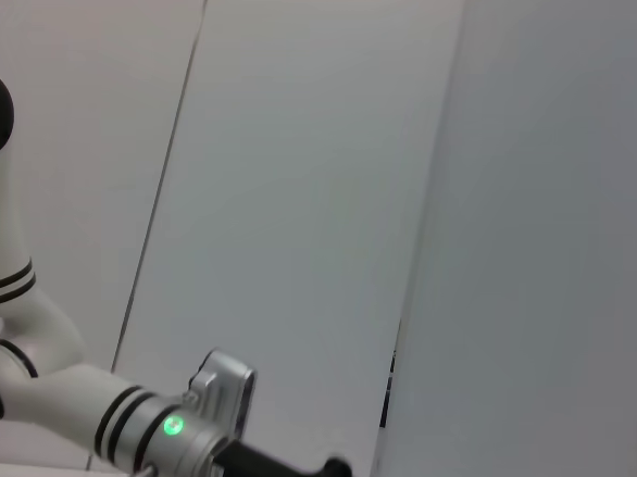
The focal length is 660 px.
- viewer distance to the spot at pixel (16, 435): 0.792 metres.
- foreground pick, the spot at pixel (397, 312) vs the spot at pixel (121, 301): The spot at pixel (121, 301).
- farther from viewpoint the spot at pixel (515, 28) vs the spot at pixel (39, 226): The spot at pixel (515, 28).
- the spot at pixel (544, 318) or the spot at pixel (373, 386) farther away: The spot at pixel (373, 386).
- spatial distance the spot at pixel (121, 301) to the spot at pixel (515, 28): 0.679 metres.
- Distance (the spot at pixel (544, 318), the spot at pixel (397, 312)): 0.229 metres.
